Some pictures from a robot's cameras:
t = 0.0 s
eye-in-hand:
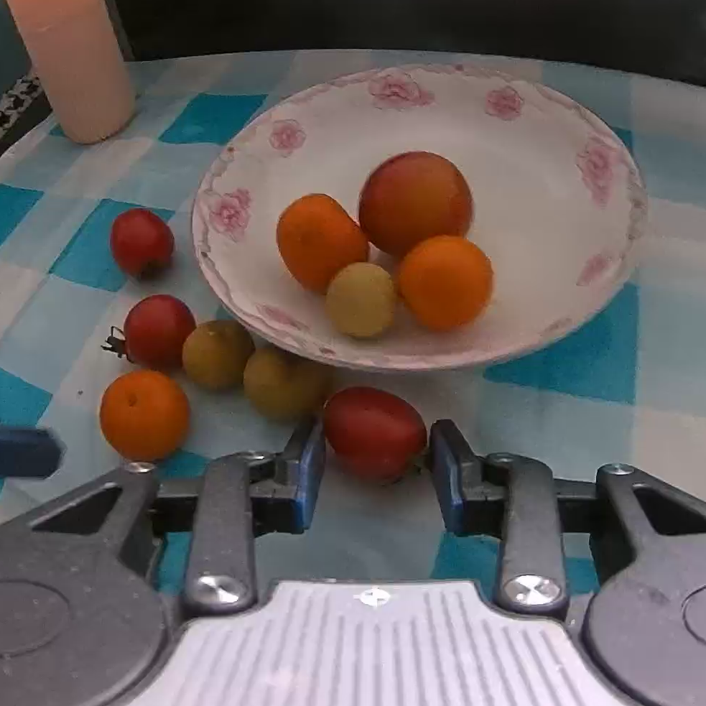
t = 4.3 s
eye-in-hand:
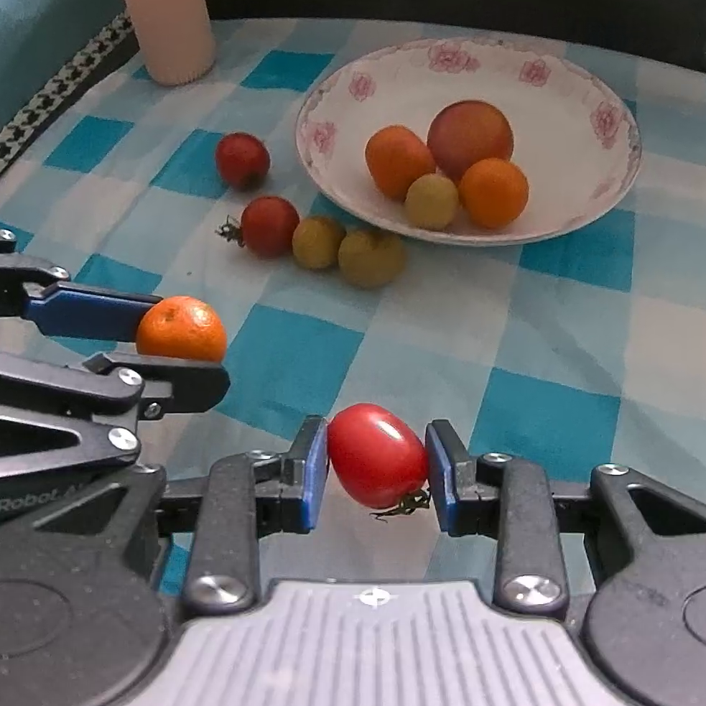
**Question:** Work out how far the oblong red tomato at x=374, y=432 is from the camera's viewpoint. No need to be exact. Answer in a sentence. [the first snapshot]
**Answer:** The distance between the lens and the oblong red tomato at x=374, y=432 is 13 cm.

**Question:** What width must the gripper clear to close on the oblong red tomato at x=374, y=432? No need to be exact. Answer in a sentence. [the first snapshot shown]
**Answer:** The breadth of the oblong red tomato at x=374, y=432 is about 3 cm.

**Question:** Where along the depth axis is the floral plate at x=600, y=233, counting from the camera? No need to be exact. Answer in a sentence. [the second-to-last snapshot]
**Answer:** The z-distance from the camera to the floral plate at x=600, y=233 is 20 cm.

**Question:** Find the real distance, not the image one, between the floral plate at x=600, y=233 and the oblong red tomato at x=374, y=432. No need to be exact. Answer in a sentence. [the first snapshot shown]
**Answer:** The distance from the floral plate at x=600, y=233 to the oblong red tomato at x=374, y=432 is 12 cm.

